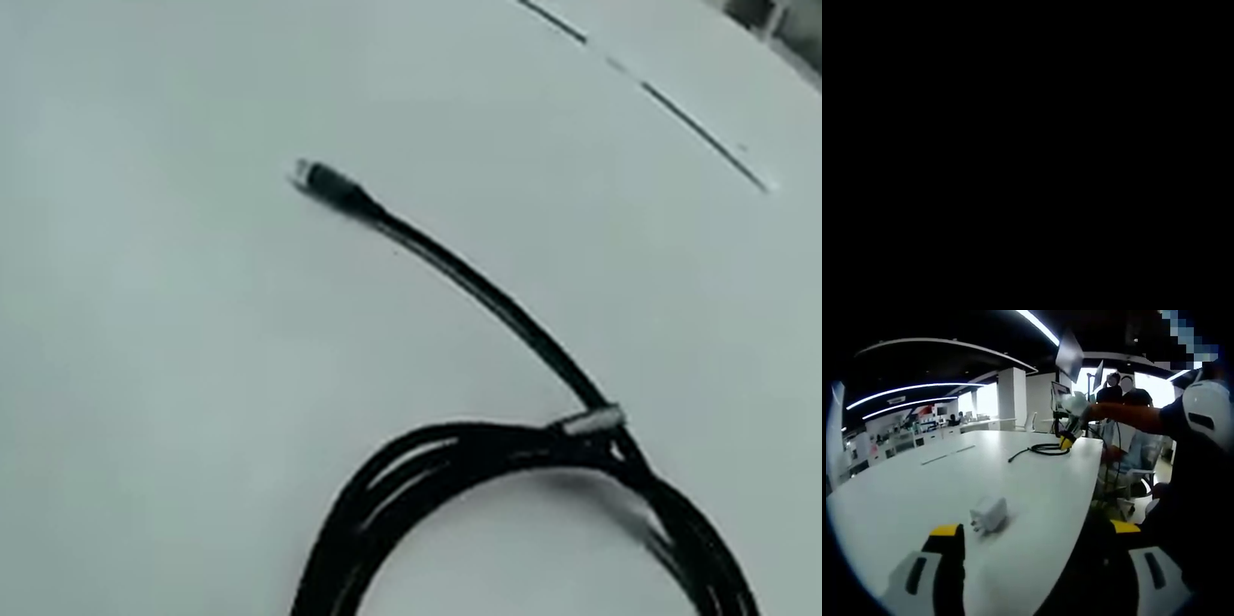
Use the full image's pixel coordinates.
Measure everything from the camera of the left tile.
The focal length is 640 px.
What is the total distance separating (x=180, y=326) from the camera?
0.183 metres

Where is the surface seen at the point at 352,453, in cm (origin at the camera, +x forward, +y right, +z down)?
(17.3, -1.5, 4.0)

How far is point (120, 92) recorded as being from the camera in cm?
25.7

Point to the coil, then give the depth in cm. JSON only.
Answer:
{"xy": [617, 489], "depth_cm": 19.5}

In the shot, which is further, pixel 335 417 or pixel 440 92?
pixel 440 92

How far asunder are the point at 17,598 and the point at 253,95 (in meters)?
0.234

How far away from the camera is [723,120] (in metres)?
0.477

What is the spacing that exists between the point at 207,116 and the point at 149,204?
6.5 cm

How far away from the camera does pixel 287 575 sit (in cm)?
14.4

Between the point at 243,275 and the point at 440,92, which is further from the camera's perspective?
the point at 440,92

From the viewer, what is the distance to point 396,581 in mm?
152

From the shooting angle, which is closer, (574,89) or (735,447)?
(735,447)

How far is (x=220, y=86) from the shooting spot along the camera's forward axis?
10.99 inches

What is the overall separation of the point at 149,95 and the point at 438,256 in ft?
0.479

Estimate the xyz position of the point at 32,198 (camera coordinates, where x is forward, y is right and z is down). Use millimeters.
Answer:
(200, -131, -44)

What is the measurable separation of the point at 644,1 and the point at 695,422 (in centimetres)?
64.4

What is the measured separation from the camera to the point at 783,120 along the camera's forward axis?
1.905 feet

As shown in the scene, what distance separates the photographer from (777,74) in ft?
2.465
